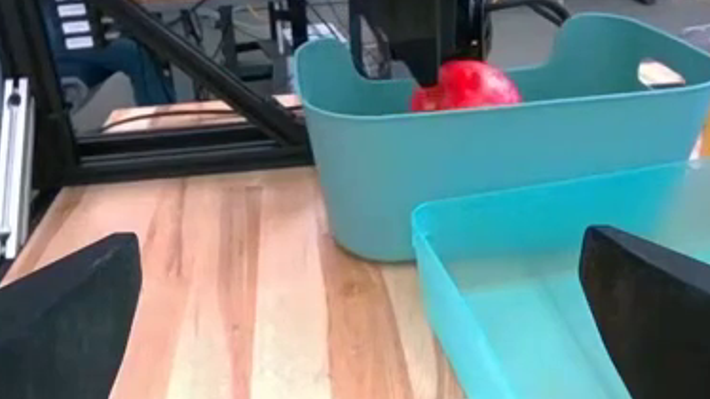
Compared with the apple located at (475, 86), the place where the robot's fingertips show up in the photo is lower.
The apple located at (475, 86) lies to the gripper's right.
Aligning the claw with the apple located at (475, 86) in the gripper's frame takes 9 cm to the right and 4 cm down.
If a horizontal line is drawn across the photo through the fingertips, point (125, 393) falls below it.
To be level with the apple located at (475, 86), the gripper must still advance 30 cm.
